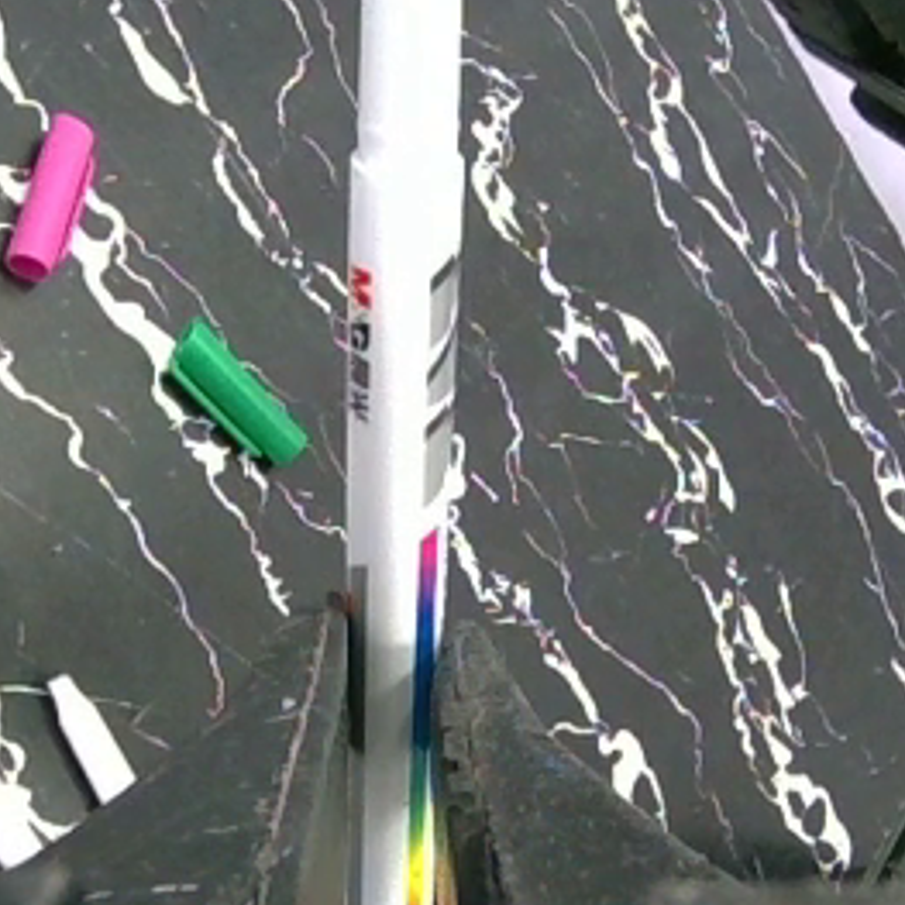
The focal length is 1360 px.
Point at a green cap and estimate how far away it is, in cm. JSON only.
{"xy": [228, 390], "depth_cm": 33.3}
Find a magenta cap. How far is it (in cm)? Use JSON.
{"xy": [60, 184], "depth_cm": 31.9}
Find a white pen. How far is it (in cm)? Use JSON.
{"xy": [404, 225], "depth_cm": 11.7}
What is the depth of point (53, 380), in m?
0.313
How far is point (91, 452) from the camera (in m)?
0.314
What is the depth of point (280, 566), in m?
0.339
